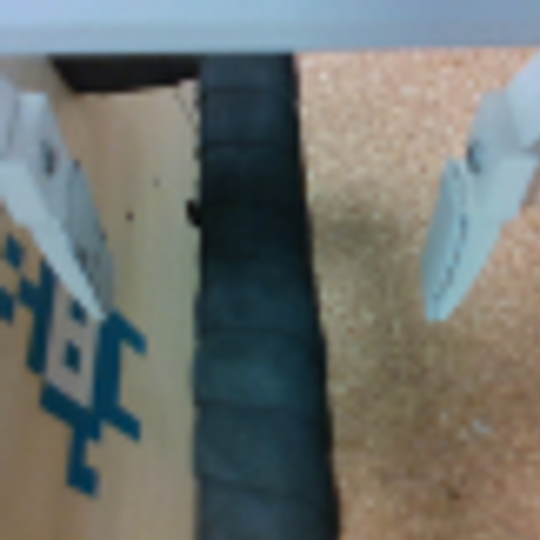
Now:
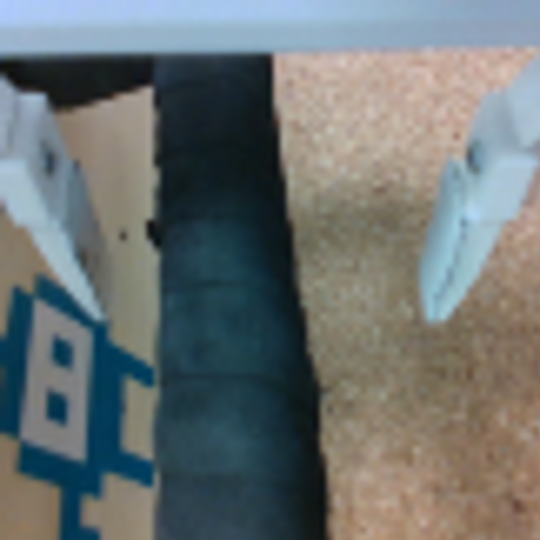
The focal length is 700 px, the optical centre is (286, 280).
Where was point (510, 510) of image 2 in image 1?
[445, 496]
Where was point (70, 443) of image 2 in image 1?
[80, 391]
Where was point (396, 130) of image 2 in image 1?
[375, 157]
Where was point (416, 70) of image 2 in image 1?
[398, 106]
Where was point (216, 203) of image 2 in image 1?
[253, 193]
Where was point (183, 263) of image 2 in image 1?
[223, 238]
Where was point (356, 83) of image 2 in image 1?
[343, 110]
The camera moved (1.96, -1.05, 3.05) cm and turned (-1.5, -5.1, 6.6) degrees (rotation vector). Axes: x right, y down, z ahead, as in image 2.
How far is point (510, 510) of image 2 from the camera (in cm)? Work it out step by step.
Same point in image 1: (445, 496)
Lens distortion: small
With the camera's turn undone = (445, 496) rotated by (1.5, 5.1, -6.6) degrees = (534, 458)
Shift in y = 458 - 510 = -52 px
Pixels from centre = 458 - 280 = 178 px
Depth = (focal length · move down - pixels from centre · move ahead) / shift = (700 · (-1.05) - 178 · 3.05) / (-52) = (-735 - 542.9) / (-52) = -1277.9 / (-52) = 24.6 cm
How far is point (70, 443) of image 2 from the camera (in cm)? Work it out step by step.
Same point in image 1: (80, 391)
Lens distortion: small
With the camera's turn undone = (80, 391) rotated by (1.5, 5.1, -6.6) degrees = (159, 389)
Shift in x = 159 - 70 = 89 px
Pixels from centre = 159 - 286 = -127 px
Depth = (focal length · move right - pixels from centre · move ahead) / shift = (700 · 1.96 - (-127) · 3.05) / 89 = (1372 - (-387.35)) / 89 = 1759.35 / 89 = 19.8 cm
